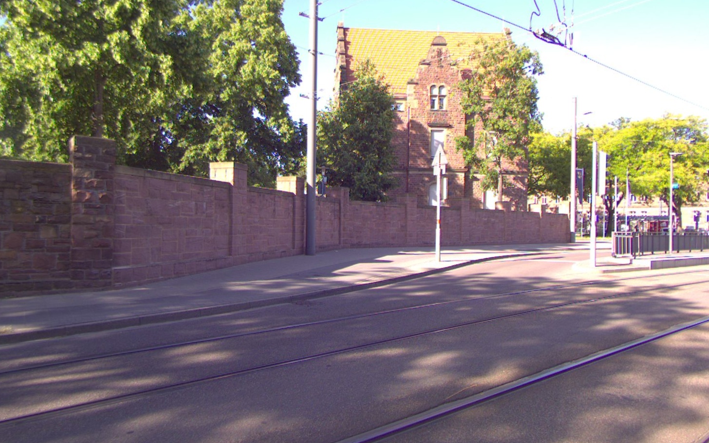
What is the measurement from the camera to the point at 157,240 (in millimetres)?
9975

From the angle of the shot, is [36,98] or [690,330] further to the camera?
[36,98]

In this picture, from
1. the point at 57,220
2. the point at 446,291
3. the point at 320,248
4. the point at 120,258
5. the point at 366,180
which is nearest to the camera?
the point at 57,220

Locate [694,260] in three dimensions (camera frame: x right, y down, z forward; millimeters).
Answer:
(13546, 1488, 20328)

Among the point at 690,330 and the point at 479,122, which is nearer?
the point at 690,330

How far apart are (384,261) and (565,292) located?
5789 mm

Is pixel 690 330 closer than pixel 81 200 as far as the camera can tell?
Yes

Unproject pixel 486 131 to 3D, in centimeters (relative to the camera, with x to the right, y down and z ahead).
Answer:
(1075, -711, 4022)

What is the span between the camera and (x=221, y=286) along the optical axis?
9.16 meters

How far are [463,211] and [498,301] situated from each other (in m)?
19.4

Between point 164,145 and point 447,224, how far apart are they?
23264mm

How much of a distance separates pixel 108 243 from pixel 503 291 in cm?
824

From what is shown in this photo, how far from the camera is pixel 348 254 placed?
16.9 meters

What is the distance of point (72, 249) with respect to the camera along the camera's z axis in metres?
8.32

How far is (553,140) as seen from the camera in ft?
208

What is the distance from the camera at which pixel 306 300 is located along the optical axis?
900cm

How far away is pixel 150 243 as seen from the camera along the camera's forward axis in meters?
9.85

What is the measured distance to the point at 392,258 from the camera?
16.2 m

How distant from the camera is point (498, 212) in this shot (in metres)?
31.2

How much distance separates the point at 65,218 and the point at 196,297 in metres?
2.90

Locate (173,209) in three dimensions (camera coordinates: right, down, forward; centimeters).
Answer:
(-411, -26, 1052)

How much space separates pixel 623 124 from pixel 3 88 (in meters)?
57.4

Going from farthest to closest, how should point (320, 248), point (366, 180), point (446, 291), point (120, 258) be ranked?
point (366, 180) > point (320, 248) > point (446, 291) > point (120, 258)
